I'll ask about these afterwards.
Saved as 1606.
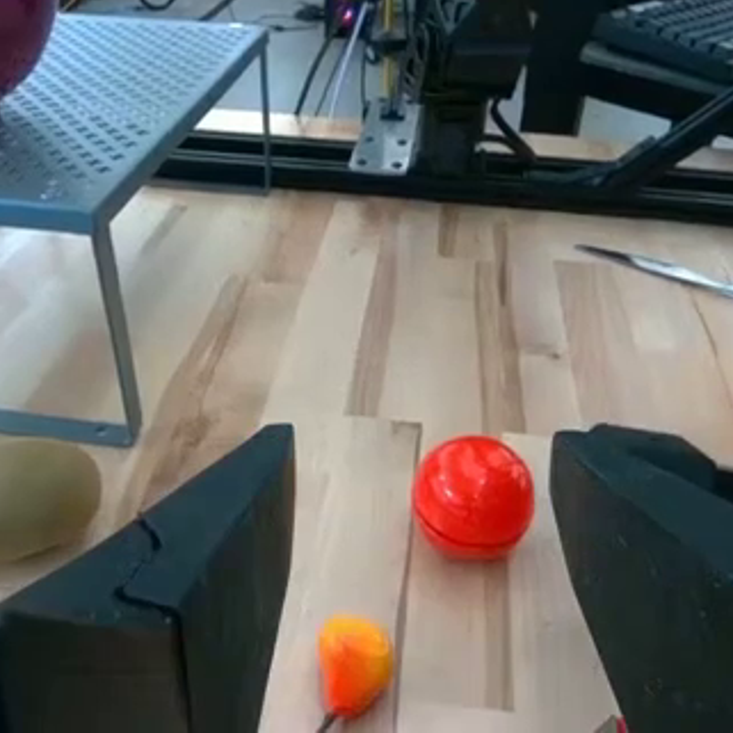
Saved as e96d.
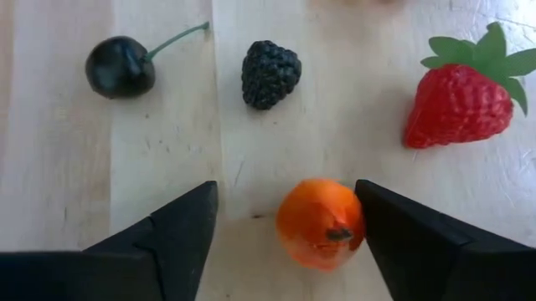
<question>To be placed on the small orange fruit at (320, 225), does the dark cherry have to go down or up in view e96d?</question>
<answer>down</answer>
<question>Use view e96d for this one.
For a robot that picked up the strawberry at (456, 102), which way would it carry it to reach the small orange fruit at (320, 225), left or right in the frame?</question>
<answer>left</answer>
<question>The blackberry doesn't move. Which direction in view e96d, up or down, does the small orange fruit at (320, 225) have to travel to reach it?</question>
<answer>up</answer>
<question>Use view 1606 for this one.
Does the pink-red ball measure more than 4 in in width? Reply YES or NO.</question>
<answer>NO.</answer>
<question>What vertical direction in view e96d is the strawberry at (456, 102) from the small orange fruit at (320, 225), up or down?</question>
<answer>up</answer>
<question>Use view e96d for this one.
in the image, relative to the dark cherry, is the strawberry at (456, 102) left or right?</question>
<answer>right</answer>
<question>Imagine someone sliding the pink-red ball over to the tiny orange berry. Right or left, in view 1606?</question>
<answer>left</answer>
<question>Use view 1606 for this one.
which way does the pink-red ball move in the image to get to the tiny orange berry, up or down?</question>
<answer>down</answer>
